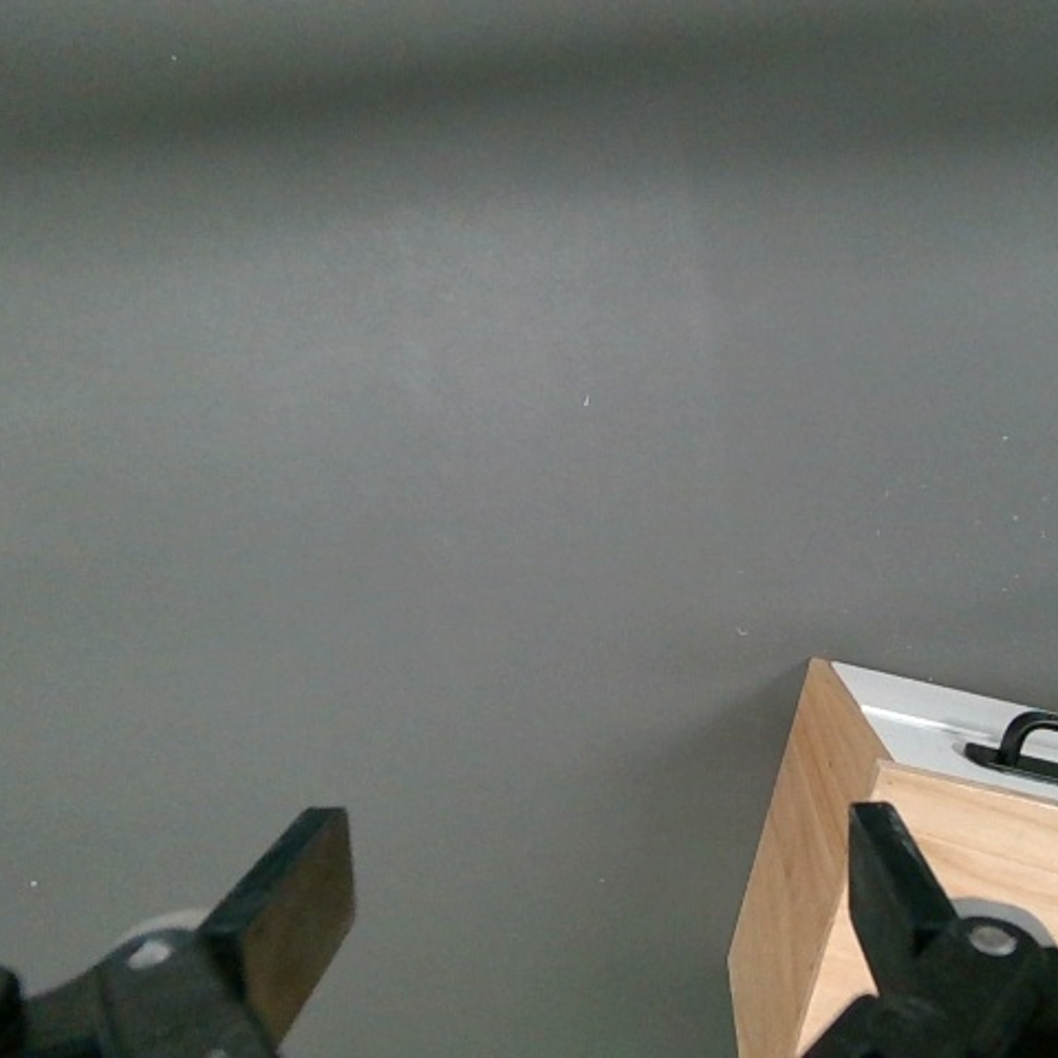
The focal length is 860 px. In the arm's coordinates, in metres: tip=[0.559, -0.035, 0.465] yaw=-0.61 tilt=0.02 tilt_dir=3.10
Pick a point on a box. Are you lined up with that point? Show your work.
Box: at (1048, 884)
Going straight down, the gripper lands at: (656, 559)
Gap right in the picture: about 0.203 m
Gap up in the picture: about -0.147 m
Picture right, in the arm's axes = (cos(yaw), sin(yaw)) = (cos(-0.61), sin(-0.61)) = (0.820, -0.573)
Picture up, in the arm's axes = (-sin(yaw), cos(yaw)) = (0.573, 0.820)
Move = gap right * picture right + gap up * picture up = 0.203 * (0.820, -0.573) + (-0.147) * (0.573, 0.820) = (0.082, -0.237) m
Target = tip + move = (0.559, -0.035) + (0.082, -0.237) = (0.641, -0.272) m
Length of the move = sqrt(0.082^2 + (-0.237)^2) = 0.251 m
Lined up (within 0.02 m)? 0.251 >= 0.02, so no
